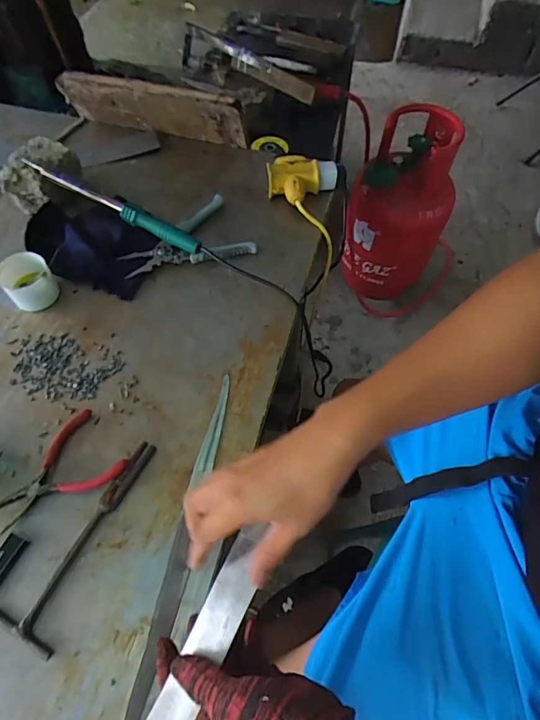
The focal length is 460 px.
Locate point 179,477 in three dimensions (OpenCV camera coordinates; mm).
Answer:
(-106, 137, 535)

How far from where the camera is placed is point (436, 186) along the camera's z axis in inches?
49.95

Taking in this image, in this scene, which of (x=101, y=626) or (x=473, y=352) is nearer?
(x=473, y=352)

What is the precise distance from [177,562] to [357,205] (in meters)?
1.141

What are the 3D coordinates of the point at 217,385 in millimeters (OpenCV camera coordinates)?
(-68, 33, 589)

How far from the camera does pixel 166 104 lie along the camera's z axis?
0.755 metres

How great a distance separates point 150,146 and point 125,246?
0.276m

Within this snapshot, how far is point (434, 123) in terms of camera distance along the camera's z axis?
1243 millimetres

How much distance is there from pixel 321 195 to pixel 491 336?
0.486 m

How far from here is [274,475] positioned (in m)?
0.343

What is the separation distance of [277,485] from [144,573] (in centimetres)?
23.9

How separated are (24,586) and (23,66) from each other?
1620 mm

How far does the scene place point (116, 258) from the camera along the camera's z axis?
0.686m

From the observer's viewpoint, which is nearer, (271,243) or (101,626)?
(101,626)

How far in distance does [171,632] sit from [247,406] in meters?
0.255

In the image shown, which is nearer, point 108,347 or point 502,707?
point 502,707

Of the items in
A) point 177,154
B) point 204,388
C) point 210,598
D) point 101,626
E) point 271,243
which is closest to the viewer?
point 210,598

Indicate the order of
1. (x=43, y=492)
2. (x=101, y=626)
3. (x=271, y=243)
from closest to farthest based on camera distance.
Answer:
(x=101, y=626) → (x=43, y=492) → (x=271, y=243)

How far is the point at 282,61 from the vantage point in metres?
1.185

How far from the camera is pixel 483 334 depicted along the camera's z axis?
0.358m

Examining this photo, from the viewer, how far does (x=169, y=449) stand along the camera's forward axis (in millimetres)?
552

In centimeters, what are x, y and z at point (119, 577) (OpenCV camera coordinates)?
(-15.9, 22.9, 48.3)

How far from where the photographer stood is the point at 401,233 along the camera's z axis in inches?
51.93
